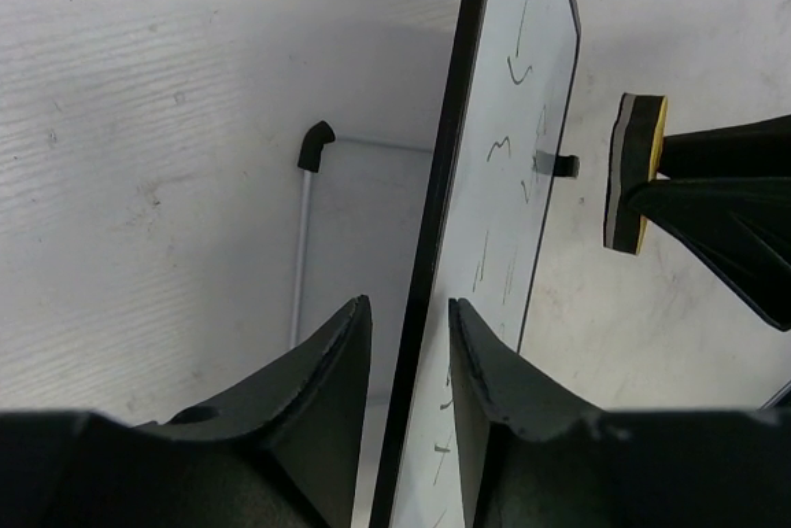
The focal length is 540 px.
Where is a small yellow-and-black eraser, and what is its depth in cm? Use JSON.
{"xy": [638, 133], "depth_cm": 21.1}
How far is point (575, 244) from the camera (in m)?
0.386
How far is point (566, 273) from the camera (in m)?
0.387
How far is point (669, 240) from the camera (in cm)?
44.6
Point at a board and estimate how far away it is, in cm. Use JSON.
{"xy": [518, 30], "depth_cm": 17.7}
